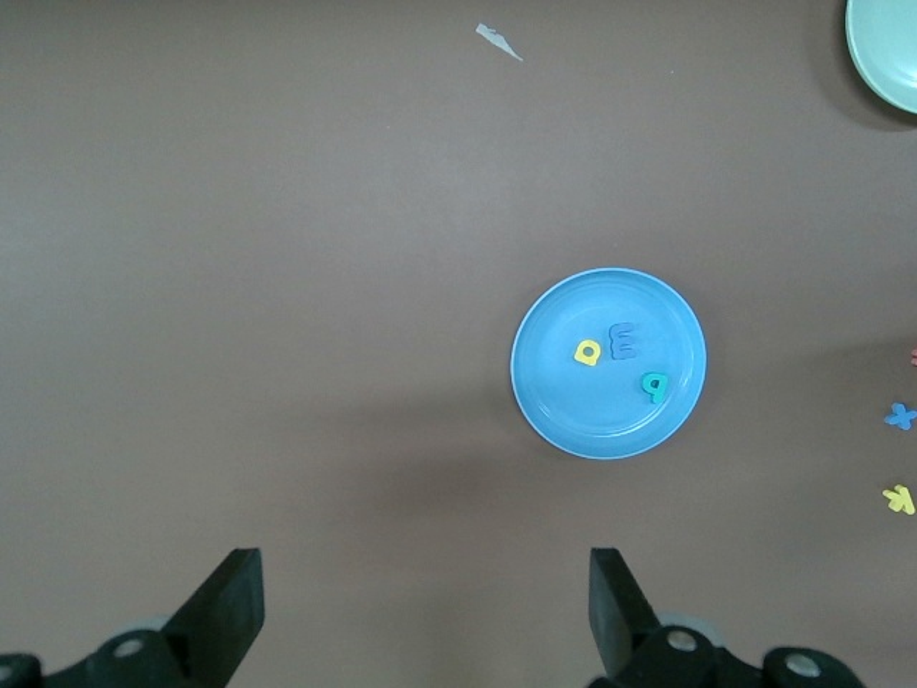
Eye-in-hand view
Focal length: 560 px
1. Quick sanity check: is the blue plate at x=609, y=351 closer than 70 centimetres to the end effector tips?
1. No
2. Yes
2
